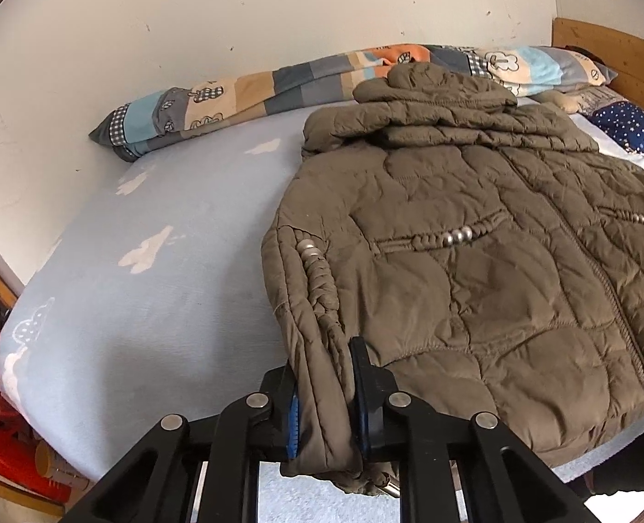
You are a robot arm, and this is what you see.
which is nearer, the surface at (536, 436) or the surface at (238, 156)
=> surface at (536, 436)
Who's closer to the camera, the surface at (493, 79) or the surface at (100, 388)?
=> surface at (100, 388)
For the surface at (416, 43) and the surface at (217, 273), whose distance to the camera is larger?
=> surface at (416, 43)
Kindly provide the distance between the surface at (217, 273) and the surface at (100, 388). Answer in meters.
=> 0.171
